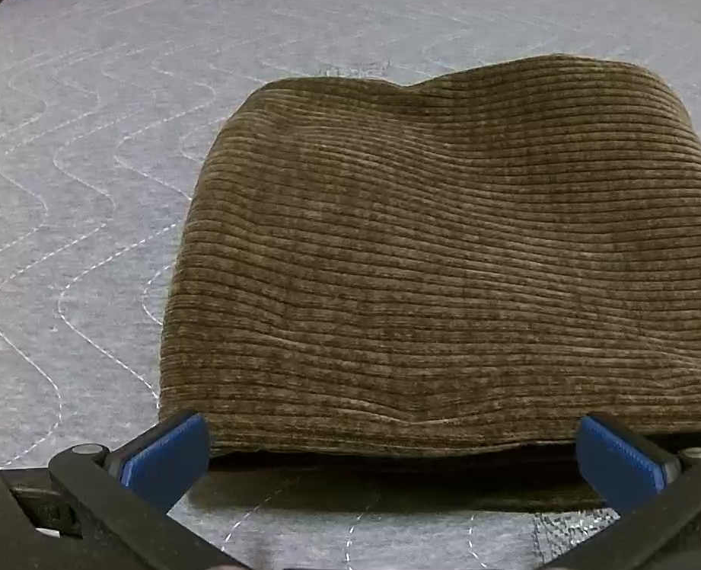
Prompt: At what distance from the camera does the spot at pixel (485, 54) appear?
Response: roughly 0.557 metres

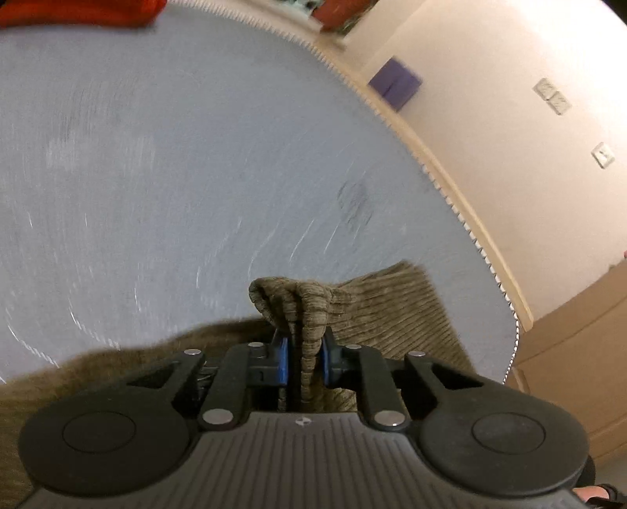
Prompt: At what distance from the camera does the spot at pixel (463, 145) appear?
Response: roughly 1.142 metres

